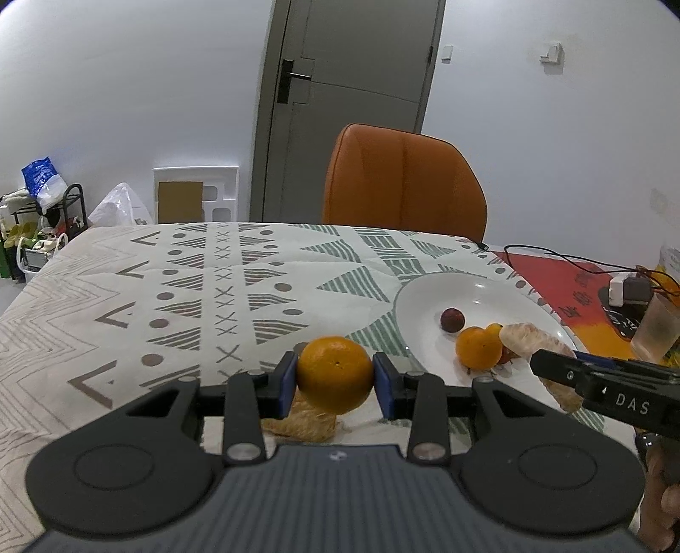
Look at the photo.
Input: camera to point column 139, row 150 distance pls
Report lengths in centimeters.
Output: 130.4
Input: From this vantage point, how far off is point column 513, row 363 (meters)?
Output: 0.283
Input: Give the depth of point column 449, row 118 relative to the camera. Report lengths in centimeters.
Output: 137.1
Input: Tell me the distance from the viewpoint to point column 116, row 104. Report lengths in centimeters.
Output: 112.5
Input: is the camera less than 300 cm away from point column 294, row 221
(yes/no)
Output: yes
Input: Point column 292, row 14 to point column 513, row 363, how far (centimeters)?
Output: 168.8
